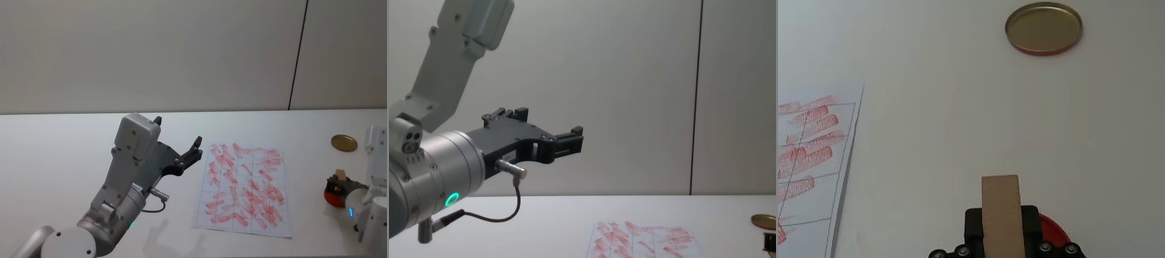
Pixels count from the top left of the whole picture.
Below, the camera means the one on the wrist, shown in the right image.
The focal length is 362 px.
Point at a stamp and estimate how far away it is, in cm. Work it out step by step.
Position in the image: (1002, 228)
Edge pixels: (983, 233), (1022, 231)
Apparent size = √((1022 - 983)² + (233 - 231)²) = 39 px
Physical size ≈ 1.7 cm
Depth = focal length × physical size / apparent size = 362 × 1.7 / 39 = 15.8 cm
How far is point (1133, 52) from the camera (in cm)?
28.9
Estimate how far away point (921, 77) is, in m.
0.294
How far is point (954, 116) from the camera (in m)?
0.270
